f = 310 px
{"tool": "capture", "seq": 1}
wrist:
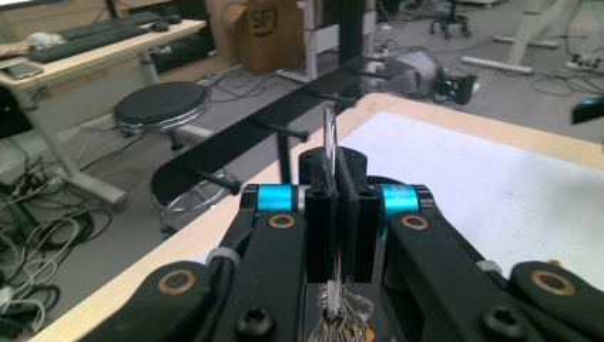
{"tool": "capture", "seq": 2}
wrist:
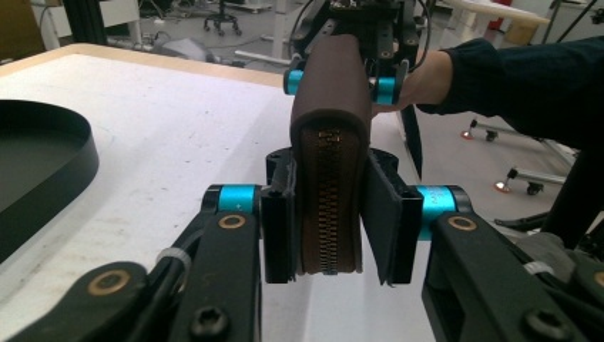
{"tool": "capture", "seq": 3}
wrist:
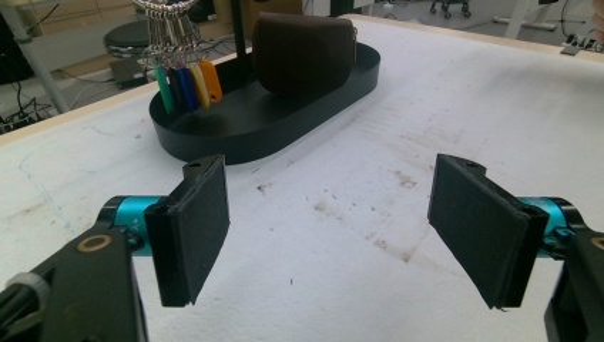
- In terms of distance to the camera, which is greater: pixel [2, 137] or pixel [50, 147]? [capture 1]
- Pixel [2, 137] is farther.
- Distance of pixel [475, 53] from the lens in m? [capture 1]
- Its depth is about 2.57 m.
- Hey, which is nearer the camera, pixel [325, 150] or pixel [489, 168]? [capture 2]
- pixel [325, 150]
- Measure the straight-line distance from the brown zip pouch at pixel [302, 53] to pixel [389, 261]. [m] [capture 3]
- Approximately 0.23 m.
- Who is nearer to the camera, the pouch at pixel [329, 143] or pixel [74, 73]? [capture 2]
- The pouch at pixel [329, 143], it seems.
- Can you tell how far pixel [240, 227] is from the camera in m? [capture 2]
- Looks like 0.07 m.
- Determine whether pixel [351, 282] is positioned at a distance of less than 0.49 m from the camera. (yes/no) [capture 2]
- Yes.
